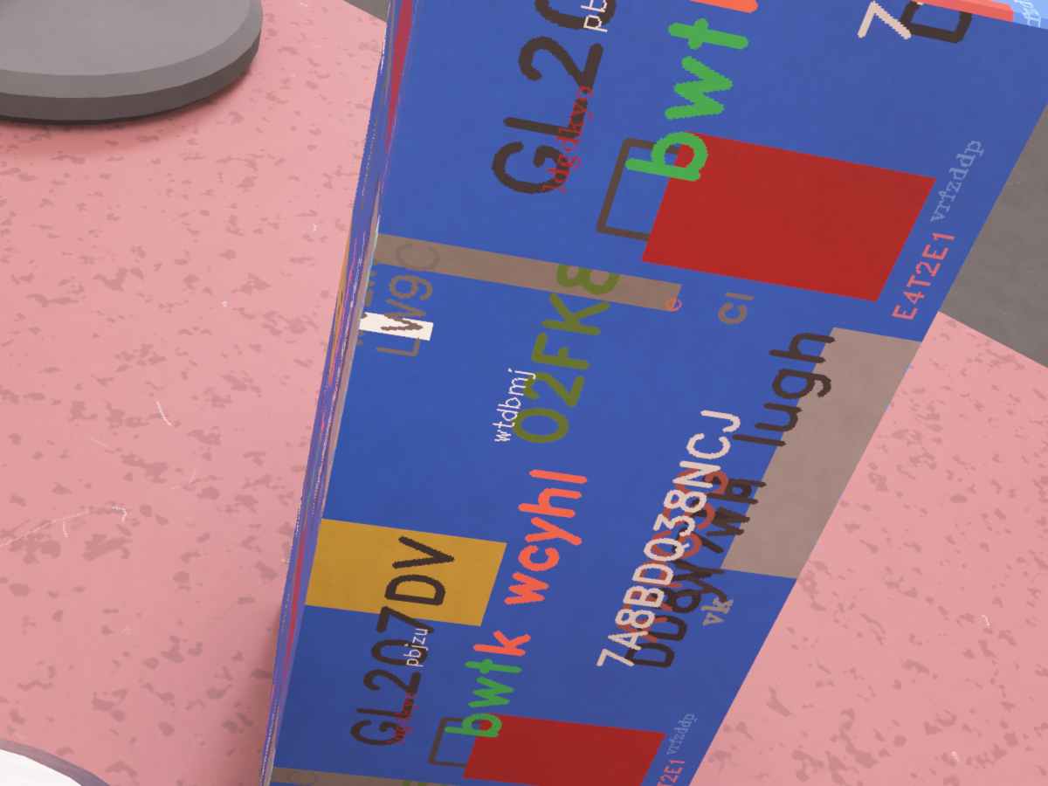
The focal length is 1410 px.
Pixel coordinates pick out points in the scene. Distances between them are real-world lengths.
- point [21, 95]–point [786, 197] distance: 13 in
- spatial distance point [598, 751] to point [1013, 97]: 5 in
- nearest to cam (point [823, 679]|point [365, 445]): Point [365, 445]
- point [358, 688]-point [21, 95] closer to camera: Point [358, 688]
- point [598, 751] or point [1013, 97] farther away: Point [598, 751]
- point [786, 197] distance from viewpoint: 6 in
